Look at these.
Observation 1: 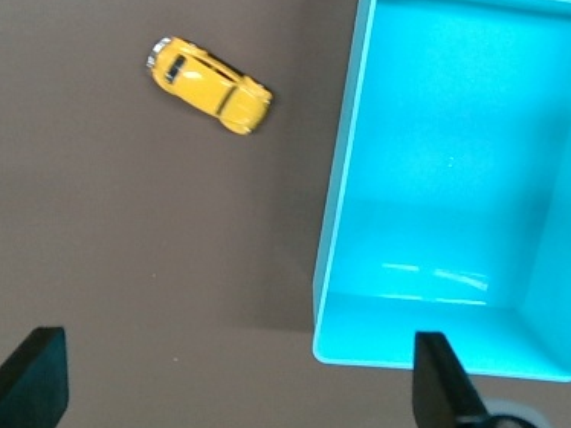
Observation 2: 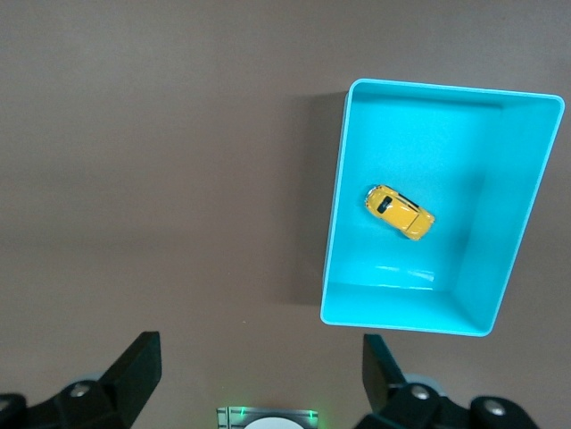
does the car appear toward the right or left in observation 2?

right

